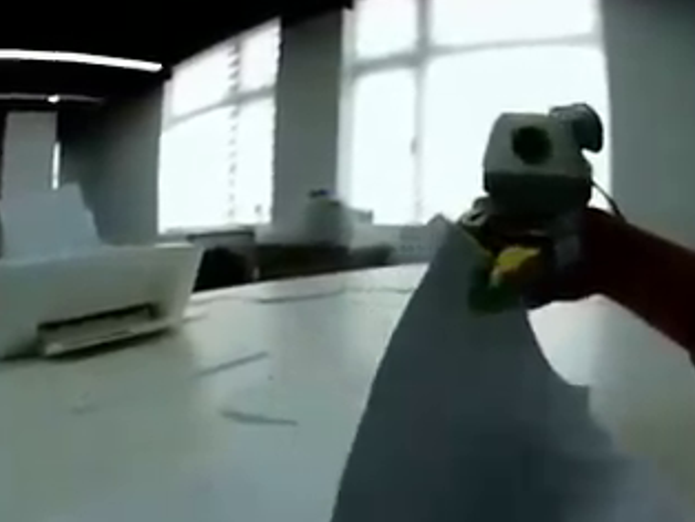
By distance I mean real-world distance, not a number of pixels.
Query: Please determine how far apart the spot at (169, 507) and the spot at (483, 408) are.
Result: 21.6 cm
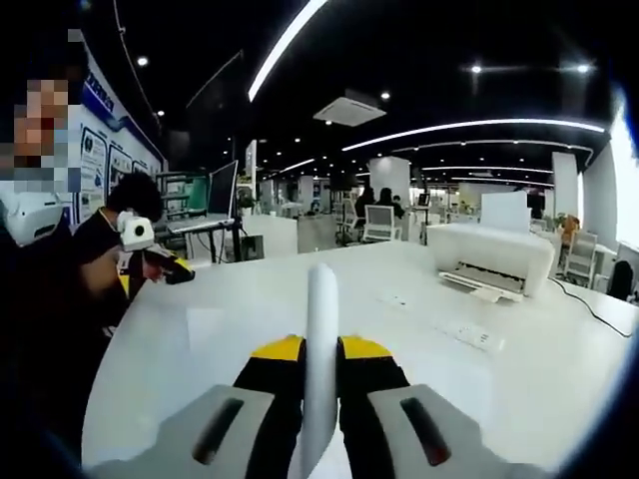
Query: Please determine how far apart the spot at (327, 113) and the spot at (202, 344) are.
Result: 367.2 cm
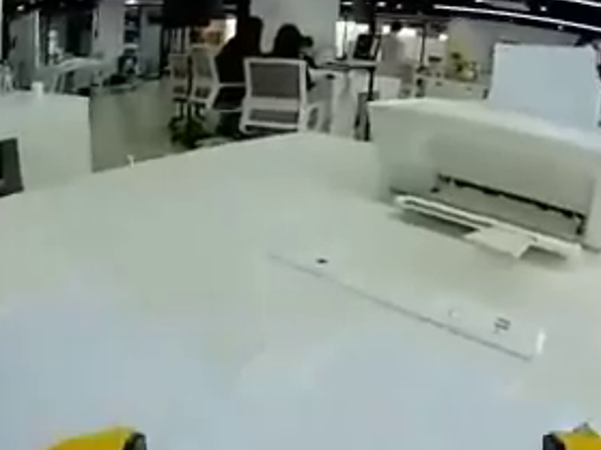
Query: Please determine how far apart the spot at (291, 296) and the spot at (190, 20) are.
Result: 494.8 cm
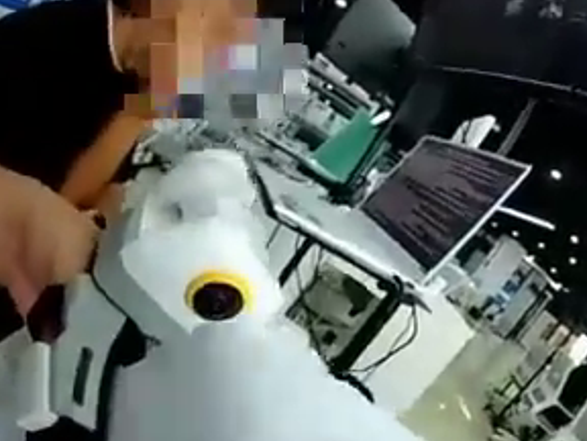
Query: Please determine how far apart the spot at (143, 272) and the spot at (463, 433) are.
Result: 348.6 cm
